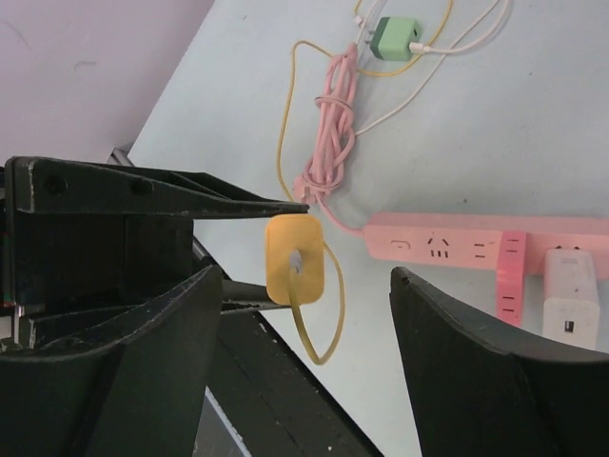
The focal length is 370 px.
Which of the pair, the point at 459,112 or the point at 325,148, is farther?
the point at 325,148

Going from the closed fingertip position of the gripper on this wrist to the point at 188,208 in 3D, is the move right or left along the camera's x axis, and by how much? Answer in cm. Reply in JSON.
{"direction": "left", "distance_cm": 5.6}

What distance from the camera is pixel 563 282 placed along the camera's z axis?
25.7cm

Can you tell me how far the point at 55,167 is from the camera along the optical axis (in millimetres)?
148

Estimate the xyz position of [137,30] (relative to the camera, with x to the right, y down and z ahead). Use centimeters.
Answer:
(-30.2, -35.2, 64.8)

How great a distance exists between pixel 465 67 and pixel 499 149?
0.102m

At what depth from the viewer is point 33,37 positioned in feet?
1.854

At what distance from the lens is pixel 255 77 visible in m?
0.568

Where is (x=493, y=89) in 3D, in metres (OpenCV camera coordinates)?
(0.187, -0.142, 0.373)

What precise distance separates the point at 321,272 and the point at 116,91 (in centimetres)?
67.9

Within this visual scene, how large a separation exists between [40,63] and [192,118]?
247mm

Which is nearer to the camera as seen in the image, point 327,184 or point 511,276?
point 511,276

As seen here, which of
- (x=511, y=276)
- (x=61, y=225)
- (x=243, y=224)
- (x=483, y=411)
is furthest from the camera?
(x=243, y=224)

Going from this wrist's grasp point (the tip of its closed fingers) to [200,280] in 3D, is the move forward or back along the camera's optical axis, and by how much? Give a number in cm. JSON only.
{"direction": "back", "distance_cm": 2.7}

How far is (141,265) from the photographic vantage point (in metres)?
0.205

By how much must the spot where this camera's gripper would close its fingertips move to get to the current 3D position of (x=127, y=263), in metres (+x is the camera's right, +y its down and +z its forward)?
(-0.095, 0.000, 0.047)

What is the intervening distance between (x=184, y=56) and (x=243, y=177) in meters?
0.317

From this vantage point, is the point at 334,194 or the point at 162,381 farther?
the point at 334,194

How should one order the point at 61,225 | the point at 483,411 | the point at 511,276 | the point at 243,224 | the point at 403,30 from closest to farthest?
the point at 483,411
the point at 61,225
the point at 511,276
the point at 403,30
the point at 243,224

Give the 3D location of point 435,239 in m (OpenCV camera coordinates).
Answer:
(0.115, 0.008, 0.339)

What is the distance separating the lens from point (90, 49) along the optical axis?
62.0cm

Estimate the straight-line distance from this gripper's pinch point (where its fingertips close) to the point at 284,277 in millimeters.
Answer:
32

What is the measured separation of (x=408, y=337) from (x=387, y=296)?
0.277 metres

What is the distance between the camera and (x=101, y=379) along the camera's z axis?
6.3 cm

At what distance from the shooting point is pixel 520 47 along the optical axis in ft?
1.205

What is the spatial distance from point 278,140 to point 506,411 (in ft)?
1.593

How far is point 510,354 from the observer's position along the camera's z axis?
0.062 meters
